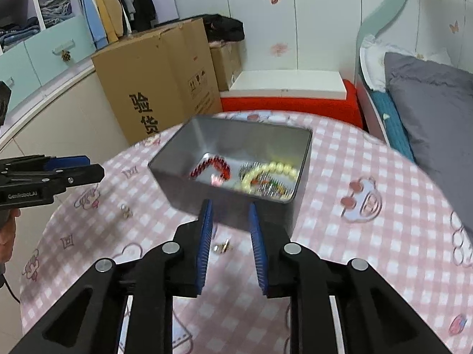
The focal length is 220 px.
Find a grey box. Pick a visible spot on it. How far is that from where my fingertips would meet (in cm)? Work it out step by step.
Where the fingertips would meet: at (231, 212), depth ~ 12.9 cm
Grey box: at (240, 142), depth ~ 26.2 cm
Ahead = object depth - fingertip depth = 26.2 - 12.9 = 13.3 cm
Right of the fingertips ~ 1.2 cm
Down from the fingertips ~ -4.7 cm
Total distance = sqrt(ahead**2 + right**2 + down**2) = sqrt(13.3**2 + 1.2**2 + (-4.7)**2) = 14.2 cm
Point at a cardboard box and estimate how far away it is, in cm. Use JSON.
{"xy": [157, 77], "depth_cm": 77.7}
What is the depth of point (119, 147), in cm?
107.9
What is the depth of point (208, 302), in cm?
15.9
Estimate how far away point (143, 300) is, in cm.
5.0
